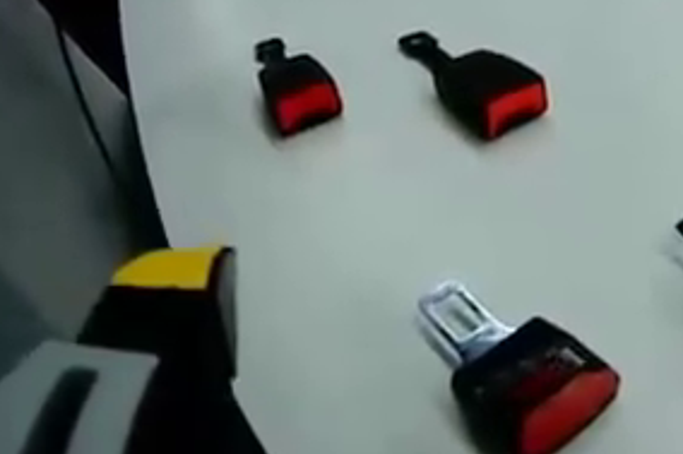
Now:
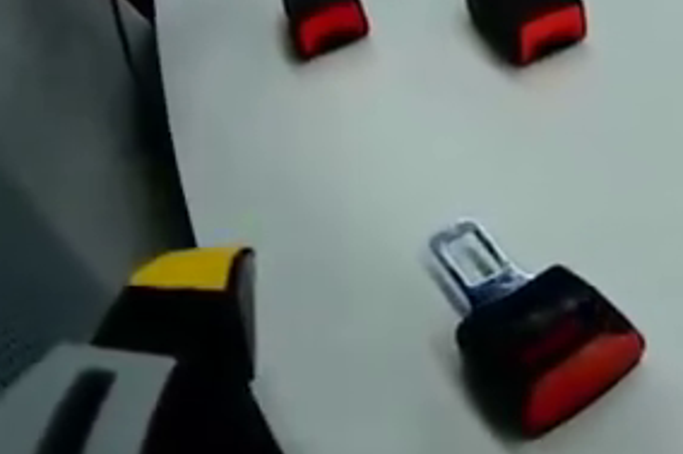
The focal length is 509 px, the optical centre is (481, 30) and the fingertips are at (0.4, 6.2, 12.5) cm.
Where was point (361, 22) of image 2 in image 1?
[336, 101]
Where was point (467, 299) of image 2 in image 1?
[457, 352]
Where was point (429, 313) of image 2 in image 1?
[425, 369]
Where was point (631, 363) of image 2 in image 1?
[609, 398]
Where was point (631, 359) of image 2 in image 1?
[609, 394]
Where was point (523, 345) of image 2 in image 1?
[511, 388]
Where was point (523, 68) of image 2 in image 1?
[490, 142]
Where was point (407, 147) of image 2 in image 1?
[388, 218]
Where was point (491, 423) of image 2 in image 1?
out of view
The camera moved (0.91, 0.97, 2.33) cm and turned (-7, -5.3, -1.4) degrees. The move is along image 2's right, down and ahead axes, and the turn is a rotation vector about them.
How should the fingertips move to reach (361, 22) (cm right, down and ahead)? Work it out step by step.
In image 1: (336, 101)
Lens distortion: too large to triangulate
Depth ≈ 32.3 cm
Right of the camera ≈ -7.8 cm
Down from the camera ≈ -0.5 cm
From the fingertips = (right, down, depth) - fingertips = (-7.8, -0.5, 32.3) - (0.4, 6.2, 12.5) = (-8.2, -6.7, 19.8) cm
Between the fingers? no
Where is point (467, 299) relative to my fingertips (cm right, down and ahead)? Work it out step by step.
In image 1: (457, 352)
Lens distortion: too large to triangulate
Depth ≈ 17.5 cm
Right of the camera ≈ -0.5 cm
Down from the camera ≈ 10.3 cm
From the fingertips = (right, down, depth) - fingertips = (-0.5, 10.3, 17.5) - (0.4, 6.2, 12.5) = (-0.9, 4.1, 5.0) cm
Between the fingers? no
